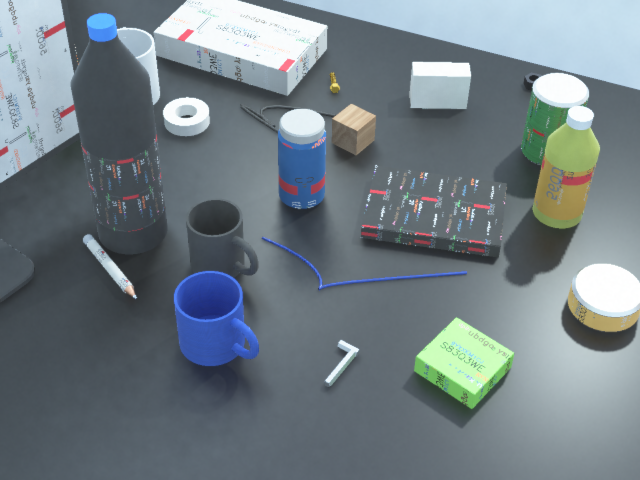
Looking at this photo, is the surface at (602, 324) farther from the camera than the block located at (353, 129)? No
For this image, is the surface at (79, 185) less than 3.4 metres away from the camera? Yes
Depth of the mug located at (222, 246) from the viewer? Its depth is about 1.23 metres.
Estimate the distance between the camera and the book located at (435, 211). Somewhere near 1.34 metres.
